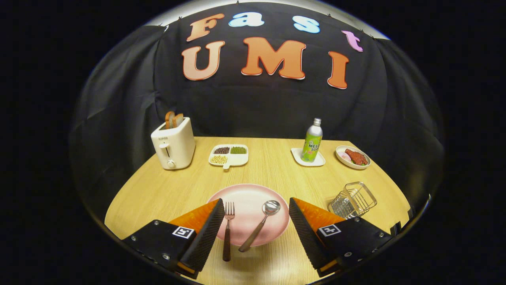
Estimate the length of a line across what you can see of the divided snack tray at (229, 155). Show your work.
Actual size ≈ 15.5 cm
Opposite edges: (209, 156), (248, 156)
Apparent size = 248 - 209 = 39 px
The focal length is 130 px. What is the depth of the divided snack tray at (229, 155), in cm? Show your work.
Distance = focal length * actual size / apparent size = 130 * 15.5 / 39 = 51.7 cm
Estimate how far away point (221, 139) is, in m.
0.67
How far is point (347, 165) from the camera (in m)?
0.44
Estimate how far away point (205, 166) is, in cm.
44.4
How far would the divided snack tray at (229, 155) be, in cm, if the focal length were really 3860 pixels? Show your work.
Distance = focal length * actual size / apparent size = 3860 * 15.5 / 39 = 1534.1 cm
